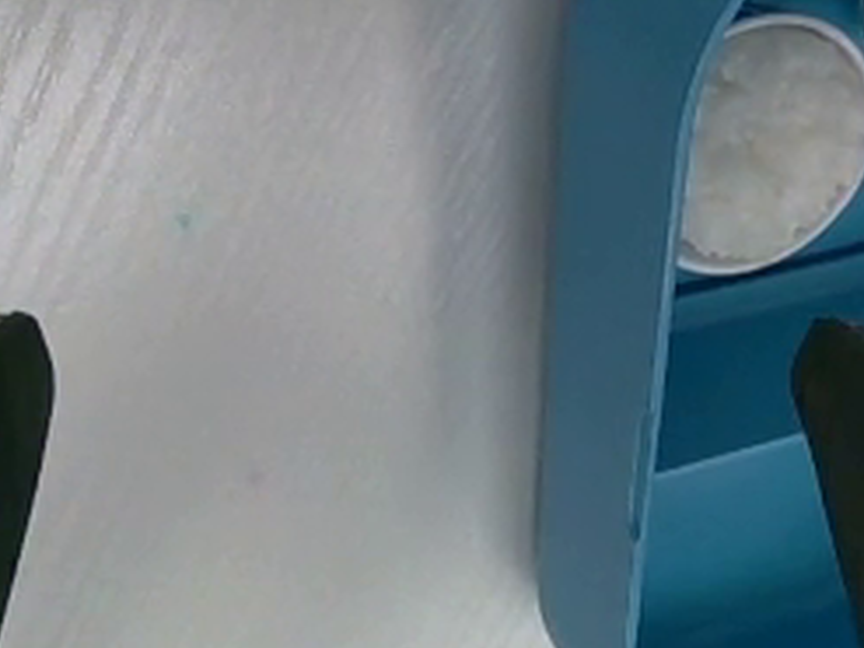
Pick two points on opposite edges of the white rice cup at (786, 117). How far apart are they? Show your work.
Physical size: about 3.9 cm
Edge pixels: (766, 263), (801, 17)
Apparent size = sqrt((801 - 766)^2 + (263 - 17)^2) = 248 px
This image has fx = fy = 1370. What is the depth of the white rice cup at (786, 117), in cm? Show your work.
Distance from the camera = focal length * physical size / apparent size = 1370 * 3.9 / 248 = 21.5 cm
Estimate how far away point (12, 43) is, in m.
0.18
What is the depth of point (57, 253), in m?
0.20
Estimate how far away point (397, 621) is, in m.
0.26
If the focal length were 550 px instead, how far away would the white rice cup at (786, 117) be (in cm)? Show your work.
Distance from the camera = focal length * physical size / apparent size = 550 * 3.9 / 248 = 8.6 cm
